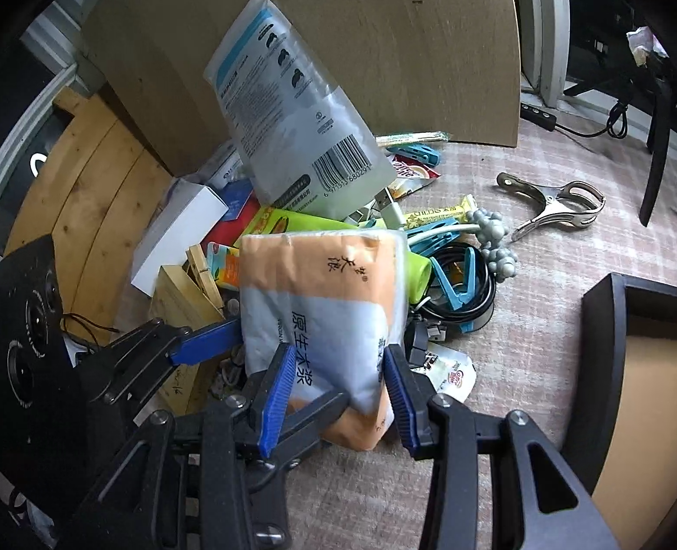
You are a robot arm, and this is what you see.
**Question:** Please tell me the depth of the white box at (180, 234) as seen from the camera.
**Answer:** 209 millimeters from the camera.

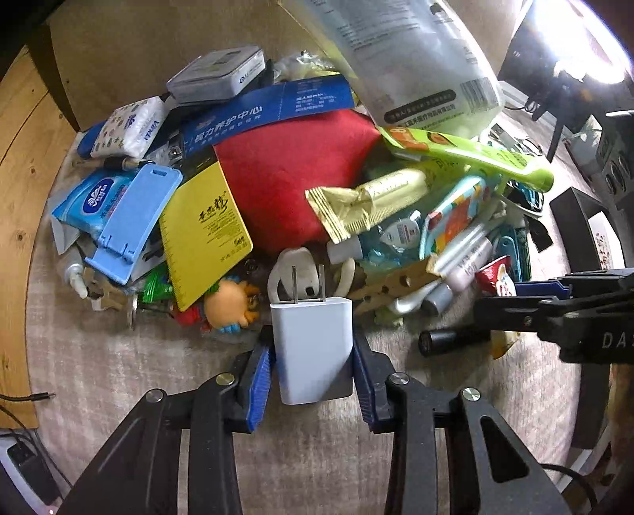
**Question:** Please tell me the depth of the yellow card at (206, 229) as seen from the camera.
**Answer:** 111 millimeters from the camera.

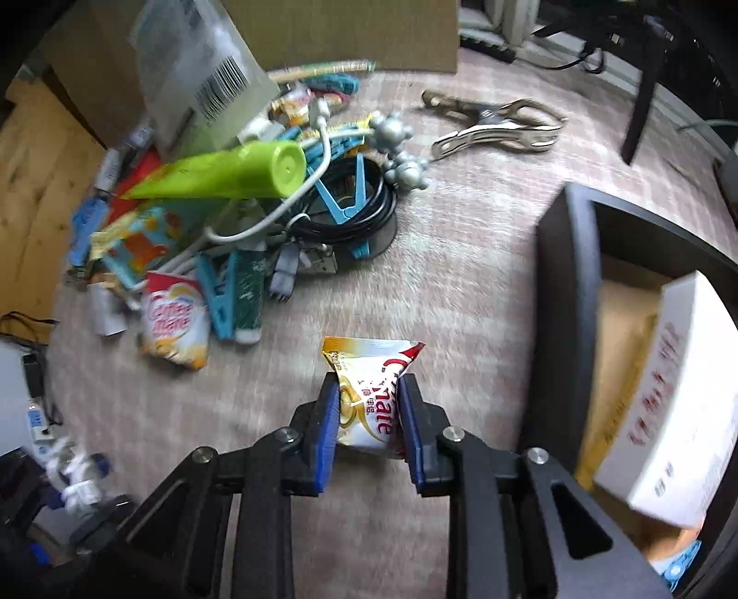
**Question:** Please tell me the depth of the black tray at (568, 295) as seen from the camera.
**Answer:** 101 millimeters from the camera.

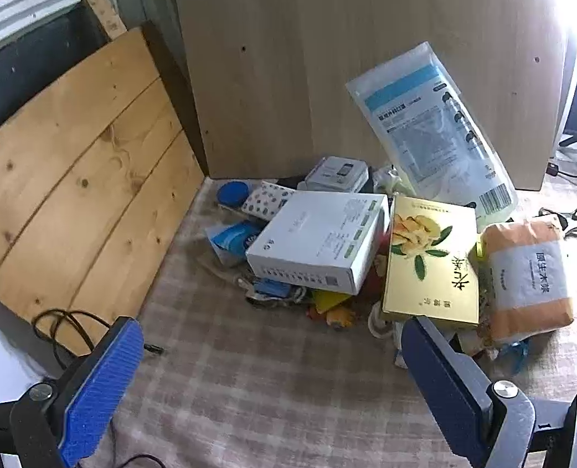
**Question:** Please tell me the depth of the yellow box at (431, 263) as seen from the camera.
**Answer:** 282 millimeters from the camera.

